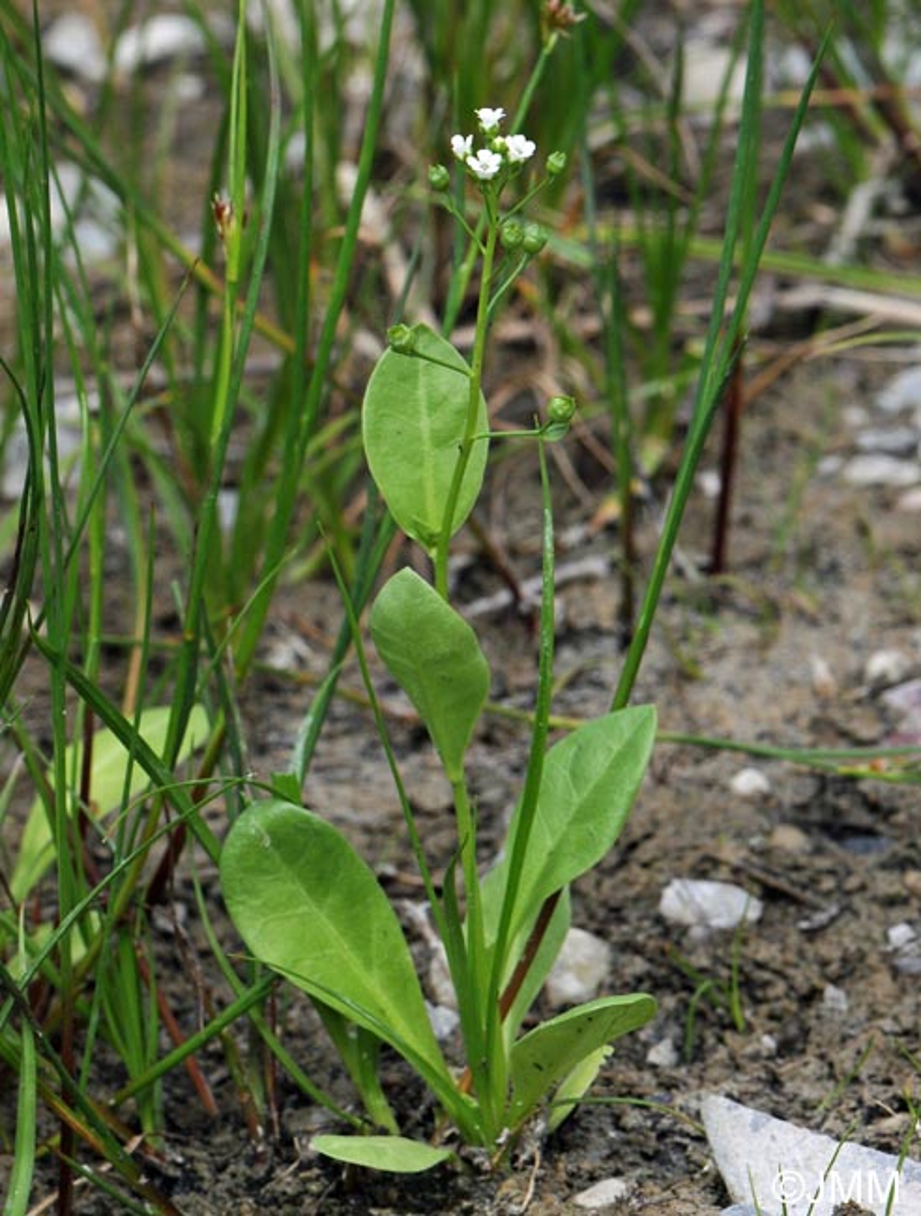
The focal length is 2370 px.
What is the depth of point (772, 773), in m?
0.318
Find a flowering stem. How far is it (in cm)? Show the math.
Location: (472, 403)
Opposite edges: (438, 593), (487, 193)
Size in the image = √((487 − 438)² + (593 − 193)²) = 403 px
Actual size ≈ 3.9 cm
Distance from the camera = focal length × actual size / size in the image = 2370 × 3.9 / 403 = 22.9 cm
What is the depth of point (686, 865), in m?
0.301
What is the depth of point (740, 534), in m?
0.377
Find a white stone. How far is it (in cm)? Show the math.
Location: (708, 904)
Opposite edges: (659, 900), (762, 910)
Size in the image = √((762 − 659)² + (910 − 900)²) = 103 px
Actual size ≈ 1.3 cm
Distance from the camera = focal length × actual size / size in the image = 2370 × 1.3 / 103 = 29.9 cm
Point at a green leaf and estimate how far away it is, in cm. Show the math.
Location: (326, 925)
Opposite edges: (240, 816), (450, 1085)
Size in the image = √((450 − 240)² + (1085 − 816)²) = 341 px
Actual size ≈ 3.6 cm
Distance from the camera = focal length × actual size / size in the image = 2370 × 3.6 / 341 = 25.0 cm
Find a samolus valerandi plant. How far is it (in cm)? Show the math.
Location: (446, 693)
Opposite edges: (431, 1164), (483, 109)
Size in the image = √((483 − 431)² + (1164 − 109)²) = 1056 px
Actual size ≈ 11.0 cm
Distance from the camera = focal length × actual size / size in the image = 2370 × 11.0 / 1056 = 24.7 cm
